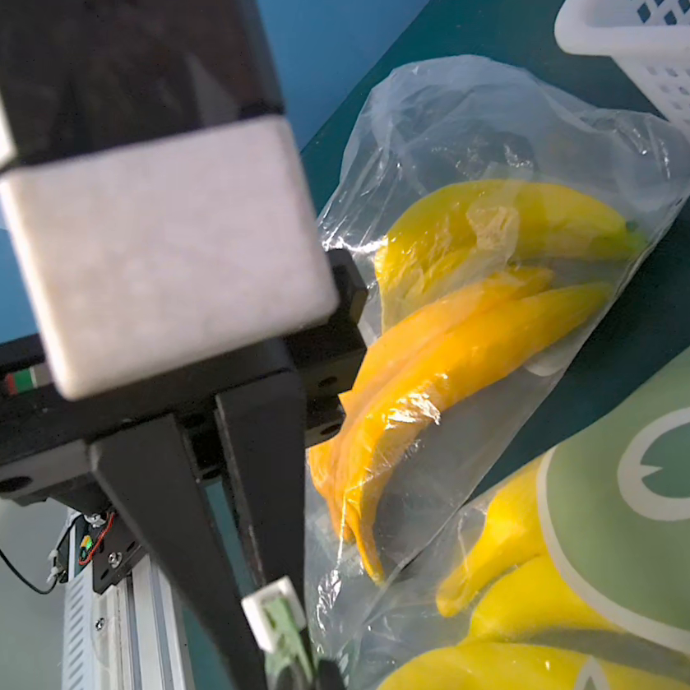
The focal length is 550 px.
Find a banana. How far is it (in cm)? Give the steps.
Position in the image: (475, 226)
Endpoints: (375, 268), (602, 203)
Size in the image = √((602 − 375)² + (268 − 203)²) = 236 px
True size ≈ 13.4 cm
Depth = focal length × true size ÷ size in the image = 550 × 13.4 ÷ 236 = 31.2 cm
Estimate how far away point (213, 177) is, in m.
0.062
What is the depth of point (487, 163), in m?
0.326
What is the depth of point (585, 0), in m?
0.290
